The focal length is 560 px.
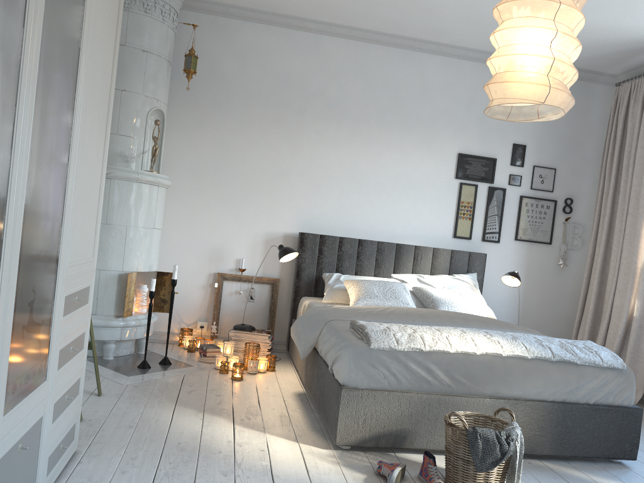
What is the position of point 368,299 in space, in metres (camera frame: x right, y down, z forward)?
(0.34, 0.35, 4.03)

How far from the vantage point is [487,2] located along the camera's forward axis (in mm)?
3965

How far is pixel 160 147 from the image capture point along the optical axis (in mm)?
4181

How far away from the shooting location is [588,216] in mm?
5266

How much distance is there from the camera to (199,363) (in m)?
4.08

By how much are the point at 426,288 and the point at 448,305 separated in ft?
0.78

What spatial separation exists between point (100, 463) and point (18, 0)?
6.50 ft

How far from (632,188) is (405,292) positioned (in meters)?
2.08

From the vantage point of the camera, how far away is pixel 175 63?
4.58 meters

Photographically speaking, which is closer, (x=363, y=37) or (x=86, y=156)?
(x=86, y=156)

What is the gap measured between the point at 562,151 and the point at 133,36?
12.6ft

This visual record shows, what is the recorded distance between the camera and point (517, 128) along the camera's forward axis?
5.11 metres

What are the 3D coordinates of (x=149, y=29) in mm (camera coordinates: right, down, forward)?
(-1208, -1557, 3902)

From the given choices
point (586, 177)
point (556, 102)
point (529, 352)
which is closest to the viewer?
point (556, 102)

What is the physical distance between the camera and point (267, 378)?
12.8ft

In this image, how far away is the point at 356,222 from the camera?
4898 millimetres

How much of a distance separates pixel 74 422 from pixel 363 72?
368cm

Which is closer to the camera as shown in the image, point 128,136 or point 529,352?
point 529,352

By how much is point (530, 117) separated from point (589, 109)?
3456mm

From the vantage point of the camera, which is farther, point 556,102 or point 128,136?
point 128,136

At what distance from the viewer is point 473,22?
4.35 meters

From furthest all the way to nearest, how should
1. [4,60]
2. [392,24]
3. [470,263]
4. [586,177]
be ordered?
[586,177]
[470,263]
[392,24]
[4,60]

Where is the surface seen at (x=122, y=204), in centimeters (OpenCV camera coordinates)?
(-138, -32, 385)
